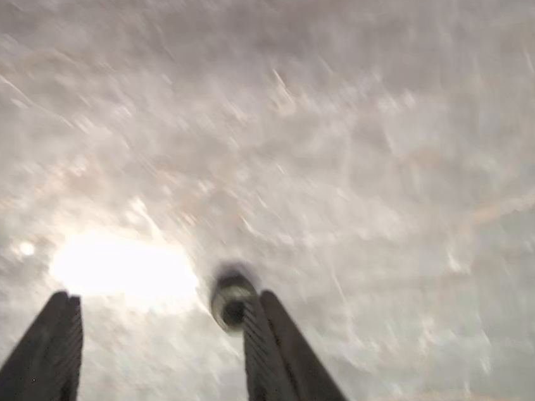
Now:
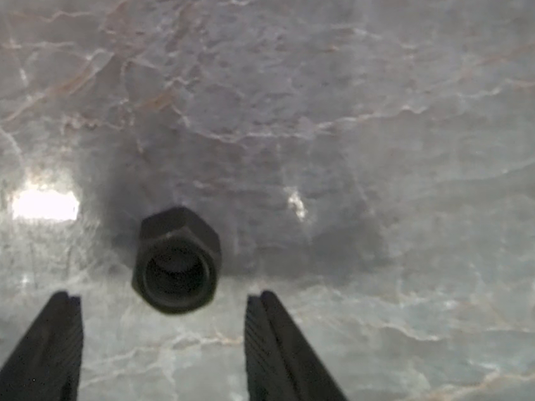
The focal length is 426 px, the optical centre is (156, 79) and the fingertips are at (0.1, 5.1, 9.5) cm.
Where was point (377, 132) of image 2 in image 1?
[345, 246]
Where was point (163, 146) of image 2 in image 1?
[233, 238]
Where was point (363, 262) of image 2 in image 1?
[330, 315]
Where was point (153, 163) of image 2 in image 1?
[227, 247]
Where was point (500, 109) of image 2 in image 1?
[405, 241]
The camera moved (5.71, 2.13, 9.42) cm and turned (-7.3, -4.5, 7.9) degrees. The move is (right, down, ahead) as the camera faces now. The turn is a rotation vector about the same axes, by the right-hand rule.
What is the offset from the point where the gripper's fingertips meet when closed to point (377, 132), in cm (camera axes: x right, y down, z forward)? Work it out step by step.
In image 1: (345, 246)
Lens distortion: small, but non-square pixels can throw off triangulation
Estimated depth ≈ 10.4 cm
Right of the camera = (x − centre x) × depth / focal length = (377 − 156) × 10.4 / 426 = 5.4 cm
Down from the camera = (y − centre y) × depth / focal length = (132 − 79) × 10.4 / 426 = 1.3 cm
Offset = (right, down, depth) − fingertips = (5.4, 1.3, 10.4) − (0.1, 5.1, 9.5) = (5.3, -3.8, 0.9) cm
Between the fingers? no
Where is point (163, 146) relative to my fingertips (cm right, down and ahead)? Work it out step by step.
In image 1: (233, 238)
Lens distortion: small
With the camera's turn undone = (233, 238) rotated by (7.3, 4.5, -7.9) degrees = (282, 167)
Parallax in x = 282 − 163 = 119 px
Pixels from centre = 282 − 156 = 126 px
Depth = (focal length × move right − pixels from centre × move ahead) / parallax = (426 × 5.71 − 126 × 9.42) / 119 = (2432.46 − 1186.92) / 119 = 1245.54 / 119 = 10.5 cm
Right of the camera = (x − centre x) × depth / focal length = (163 − 156) × 10.5 / 426 = 0.2 cm
Down from the camera = (y − centre y) × depth / focal length = (146 − 79) × 10.5 / 426 = 1.7 cm
Offset = (right, down, depth) − fingertips = (0.2, 1.7, 10.5) − (0.1, 5.1, 9.5) = (0.1, -3.4, 1.0) cm
Between the fingers? no
